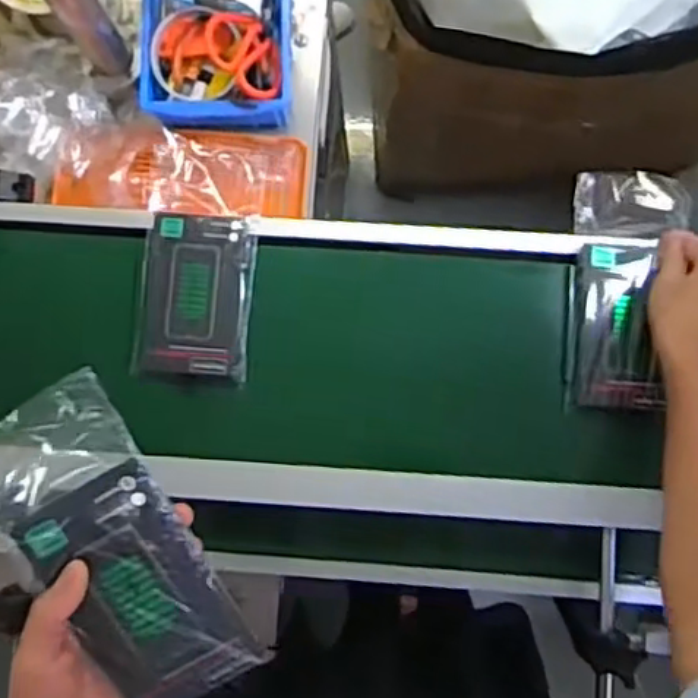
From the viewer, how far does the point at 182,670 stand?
46.3cm

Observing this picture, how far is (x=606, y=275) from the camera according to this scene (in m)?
0.69

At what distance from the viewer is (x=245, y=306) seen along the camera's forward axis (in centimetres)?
71.0

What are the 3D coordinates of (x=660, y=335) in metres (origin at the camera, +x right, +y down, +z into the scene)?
(0.225, -0.009, 0.621)

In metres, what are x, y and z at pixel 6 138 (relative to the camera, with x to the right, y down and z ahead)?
(-0.319, -0.196, 0.800)

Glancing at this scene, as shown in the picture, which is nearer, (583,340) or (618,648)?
(618,648)

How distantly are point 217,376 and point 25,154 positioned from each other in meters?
0.30

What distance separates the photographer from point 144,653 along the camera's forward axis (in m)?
0.47

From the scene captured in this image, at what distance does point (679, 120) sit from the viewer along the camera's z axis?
114.1cm

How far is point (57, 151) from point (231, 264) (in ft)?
0.74

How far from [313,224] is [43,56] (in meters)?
0.32

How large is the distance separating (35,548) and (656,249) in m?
0.51

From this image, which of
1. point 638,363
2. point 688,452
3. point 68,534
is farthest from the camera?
point 638,363

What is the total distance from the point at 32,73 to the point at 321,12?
279 millimetres

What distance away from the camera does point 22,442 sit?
1.493ft

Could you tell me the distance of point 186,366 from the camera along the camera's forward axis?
0.69 m

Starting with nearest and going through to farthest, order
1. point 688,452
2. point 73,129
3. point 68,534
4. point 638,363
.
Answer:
point 68,534 → point 688,452 → point 638,363 → point 73,129

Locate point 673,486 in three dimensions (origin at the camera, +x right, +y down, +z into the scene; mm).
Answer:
(218, 93, 575)

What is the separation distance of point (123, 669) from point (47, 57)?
58.5cm

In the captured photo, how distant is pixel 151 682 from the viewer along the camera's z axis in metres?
0.47

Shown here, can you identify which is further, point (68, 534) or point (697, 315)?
point (697, 315)

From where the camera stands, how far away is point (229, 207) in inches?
28.60
